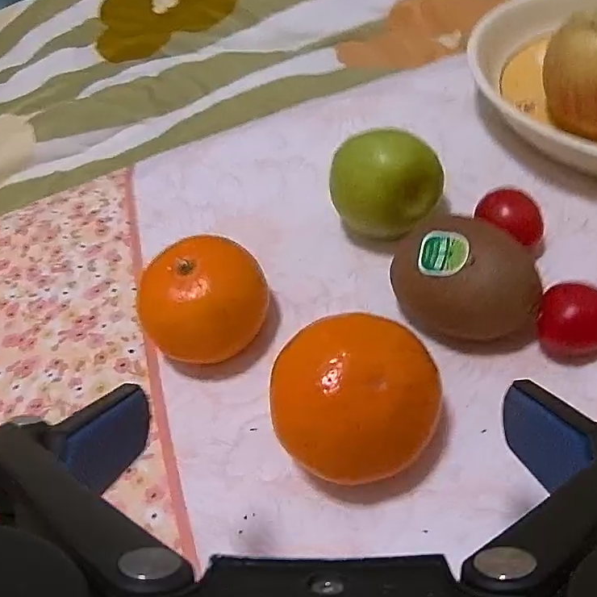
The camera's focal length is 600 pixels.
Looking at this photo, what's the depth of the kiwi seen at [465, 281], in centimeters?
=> I'd say 23.0 cm.
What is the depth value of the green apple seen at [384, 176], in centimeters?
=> Close to 26.8 cm.
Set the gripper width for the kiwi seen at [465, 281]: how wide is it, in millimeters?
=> The kiwi seen at [465, 281]: about 63 mm.
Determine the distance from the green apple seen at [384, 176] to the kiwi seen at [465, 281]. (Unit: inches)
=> Estimated: 2.6 in.
